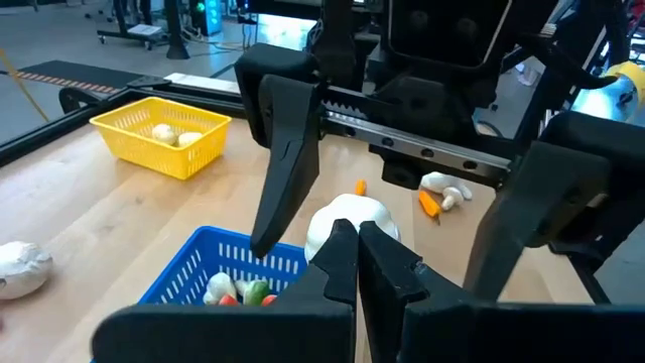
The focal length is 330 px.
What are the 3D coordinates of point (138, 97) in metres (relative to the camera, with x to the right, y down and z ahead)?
(-0.363, -0.170, 0.630)

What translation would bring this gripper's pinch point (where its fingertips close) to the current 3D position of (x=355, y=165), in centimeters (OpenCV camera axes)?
(3.7, -4.9, 40.8)

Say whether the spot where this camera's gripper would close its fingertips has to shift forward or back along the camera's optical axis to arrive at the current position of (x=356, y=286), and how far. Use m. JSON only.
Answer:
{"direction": "back", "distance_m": 0.044}

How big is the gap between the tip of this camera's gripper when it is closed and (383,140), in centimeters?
7.2

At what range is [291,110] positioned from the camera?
0.15 meters

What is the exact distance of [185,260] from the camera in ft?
0.88

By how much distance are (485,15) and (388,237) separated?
0.321ft

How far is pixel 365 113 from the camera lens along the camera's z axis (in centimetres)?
16.4

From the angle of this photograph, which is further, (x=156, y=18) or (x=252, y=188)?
(x=156, y=18)

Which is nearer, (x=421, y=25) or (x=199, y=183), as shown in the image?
(x=421, y=25)

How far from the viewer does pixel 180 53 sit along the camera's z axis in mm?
3715

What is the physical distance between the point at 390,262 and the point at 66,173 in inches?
19.74

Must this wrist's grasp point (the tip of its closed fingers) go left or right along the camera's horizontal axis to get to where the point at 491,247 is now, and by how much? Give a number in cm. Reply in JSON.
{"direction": "right", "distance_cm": 4.8}

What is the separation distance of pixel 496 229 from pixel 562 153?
0.04 meters

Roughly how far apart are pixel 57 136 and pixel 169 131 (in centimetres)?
18.1

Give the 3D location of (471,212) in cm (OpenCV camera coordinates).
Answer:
(19.9, 3.7, 44.5)

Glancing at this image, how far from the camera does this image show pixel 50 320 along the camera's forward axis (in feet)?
0.87

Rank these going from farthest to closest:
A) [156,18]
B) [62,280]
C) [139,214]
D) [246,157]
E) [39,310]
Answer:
[156,18]
[246,157]
[139,214]
[62,280]
[39,310]

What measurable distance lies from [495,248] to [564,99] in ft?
1.70

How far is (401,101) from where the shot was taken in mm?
155

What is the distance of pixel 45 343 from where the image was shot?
0.25m

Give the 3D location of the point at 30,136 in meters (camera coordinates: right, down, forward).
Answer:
(-0.418, -0.068, 0.458)

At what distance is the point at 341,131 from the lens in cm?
16.9

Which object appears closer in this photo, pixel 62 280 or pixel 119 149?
pixel 62 280

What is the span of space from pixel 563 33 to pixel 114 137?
25.92 inches

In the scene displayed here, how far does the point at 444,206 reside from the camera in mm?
435

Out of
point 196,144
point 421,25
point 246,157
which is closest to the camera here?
point 421,25
